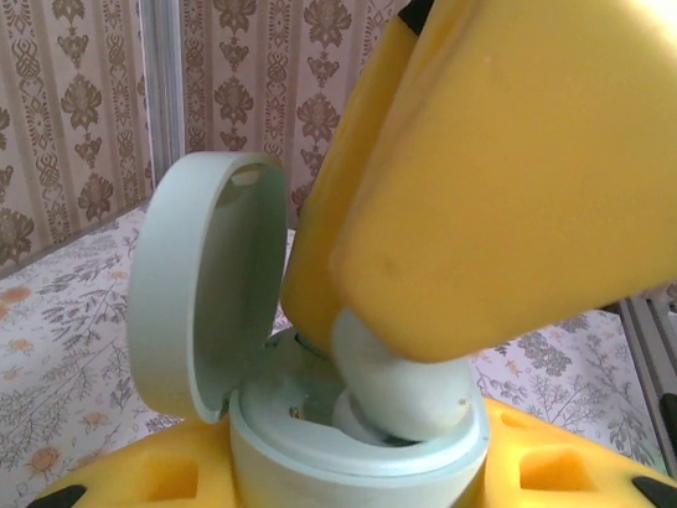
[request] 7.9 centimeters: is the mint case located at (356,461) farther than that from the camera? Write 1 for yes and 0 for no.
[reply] 0
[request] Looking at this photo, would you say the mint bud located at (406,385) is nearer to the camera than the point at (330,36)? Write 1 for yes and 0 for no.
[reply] 1
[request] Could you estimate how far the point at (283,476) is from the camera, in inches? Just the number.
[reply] 2.3
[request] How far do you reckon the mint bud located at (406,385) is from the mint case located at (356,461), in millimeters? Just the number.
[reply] 10
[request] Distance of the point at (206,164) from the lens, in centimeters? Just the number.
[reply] 6.4
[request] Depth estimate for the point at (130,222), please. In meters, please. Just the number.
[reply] 0.699
